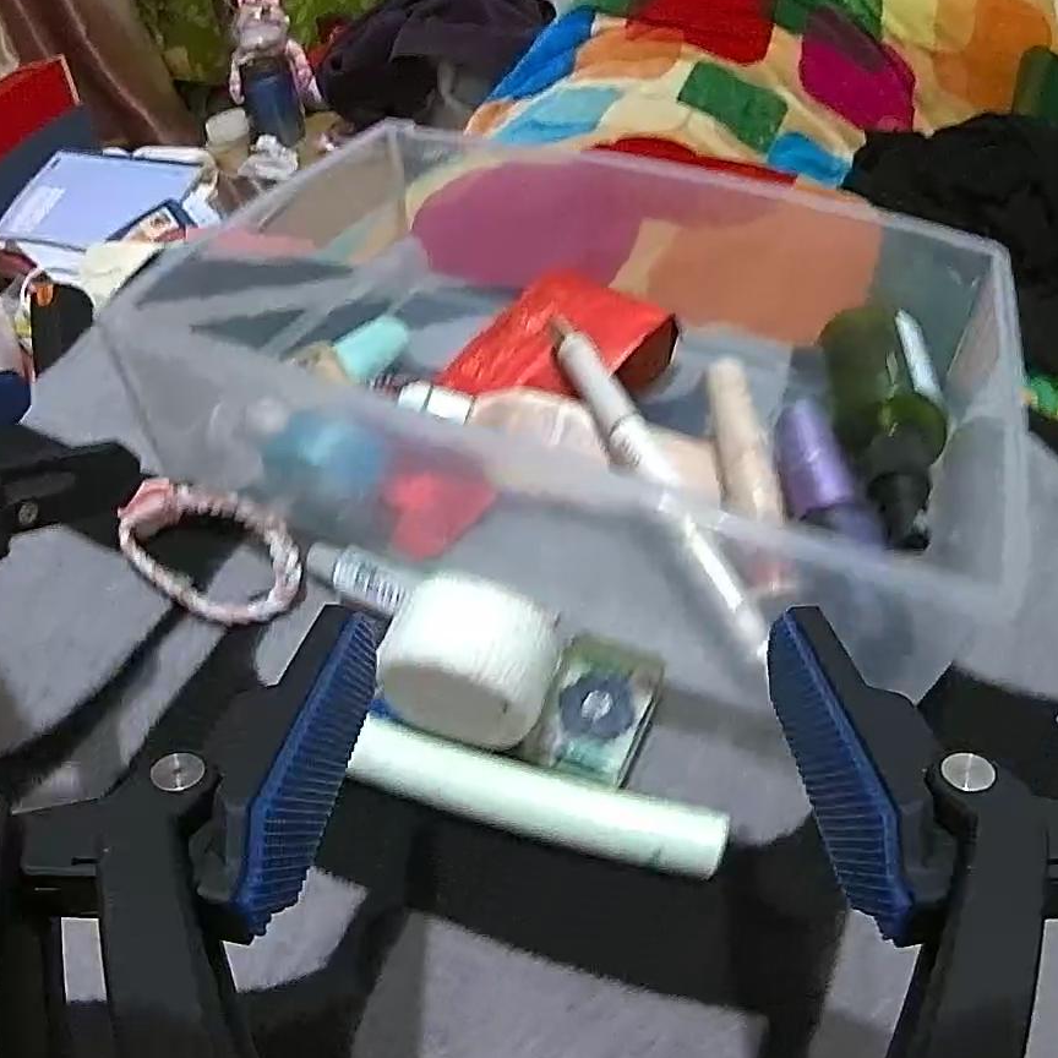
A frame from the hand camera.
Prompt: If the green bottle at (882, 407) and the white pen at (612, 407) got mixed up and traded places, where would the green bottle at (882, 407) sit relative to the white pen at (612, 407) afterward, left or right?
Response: Left.

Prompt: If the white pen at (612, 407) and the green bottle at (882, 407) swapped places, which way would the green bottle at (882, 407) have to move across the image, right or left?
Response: Left.

